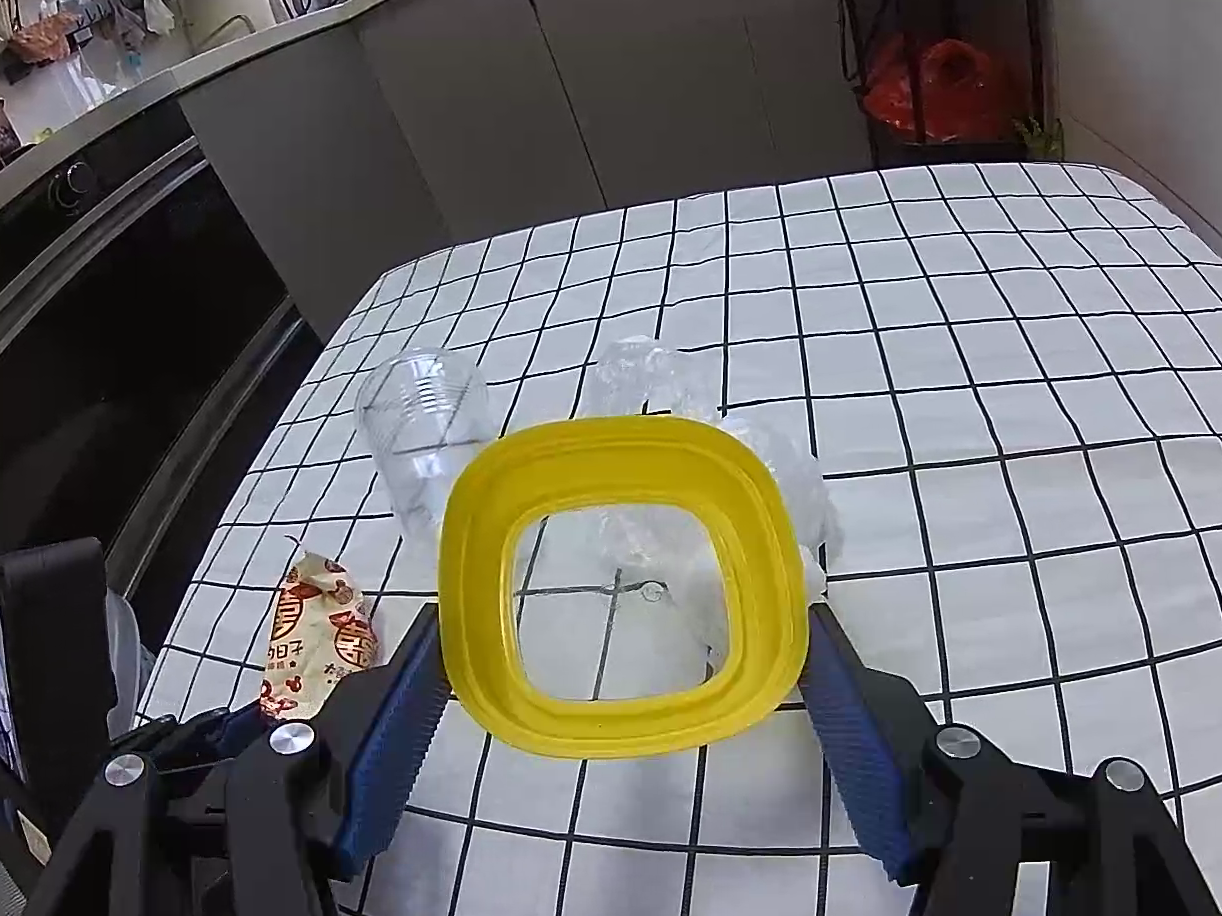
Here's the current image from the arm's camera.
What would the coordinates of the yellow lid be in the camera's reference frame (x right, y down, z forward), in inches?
[-0.7, 0.0, 4.9]
